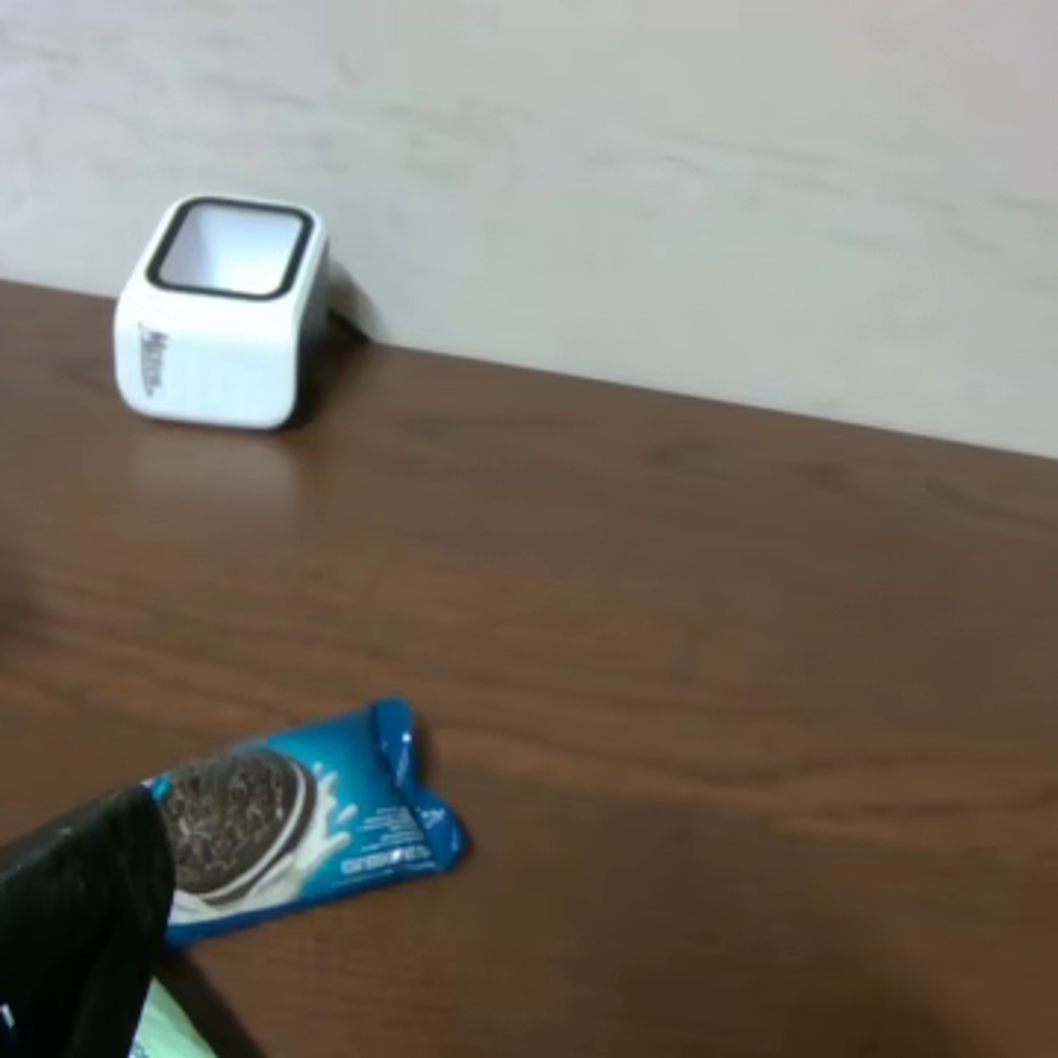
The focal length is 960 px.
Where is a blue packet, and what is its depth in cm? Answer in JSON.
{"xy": [307, 821], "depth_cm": 25.6}
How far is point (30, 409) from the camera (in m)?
0.47
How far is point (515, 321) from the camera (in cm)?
59.9
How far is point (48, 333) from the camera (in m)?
0.55
